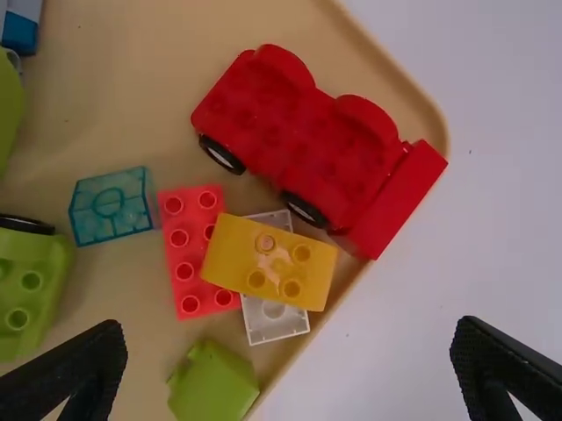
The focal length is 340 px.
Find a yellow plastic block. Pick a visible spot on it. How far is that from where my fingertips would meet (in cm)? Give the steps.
Where the fingertips would meet: pixel (290, 338), depth ≈ 9.5 cm
Yellow plastic block: pixel (266, 262), depth ≈ 15.1 cm
Ahead = object depth − fingertip depth = 15.1 − 9.5 = 5.6 cm
Right of the fingertips ≈ -1.0 cm
Down from the fingertips ≈ -1.3 cm
Total distance = √(ahead² + right² + down²) = √(5.6² + (-1.0)² + (-1.3)²) = 5.8 cm
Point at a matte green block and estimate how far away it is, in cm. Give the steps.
Position in the image: (36, 260)
Opposite edges: (36, 234), (36, 347)
Apparent size = 347 − 234 = 113 px
Actual size ≈ 4.9 cm
Distance = focal length × actual size ÷ apparent size = 340 × 4.9 ÷ 113 = 14.7 cm
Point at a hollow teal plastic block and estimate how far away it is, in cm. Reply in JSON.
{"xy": [111, 206], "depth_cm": 14.7}
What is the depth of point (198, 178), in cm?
18.0
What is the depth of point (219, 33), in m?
0.18
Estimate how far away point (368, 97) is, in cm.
19.9
